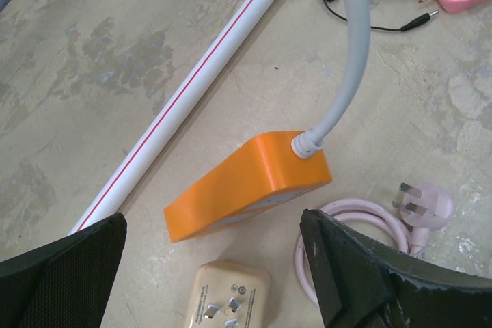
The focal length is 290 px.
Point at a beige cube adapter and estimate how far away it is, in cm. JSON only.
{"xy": [228, 300], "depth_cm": 21.1}
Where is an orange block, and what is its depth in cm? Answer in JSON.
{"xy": [262, 177], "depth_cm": 14.2}
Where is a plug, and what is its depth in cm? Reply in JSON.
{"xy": [426, 204], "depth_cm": 22.3}
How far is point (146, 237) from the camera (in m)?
0.30
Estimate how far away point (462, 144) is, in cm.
25.7
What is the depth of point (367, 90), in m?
0.29
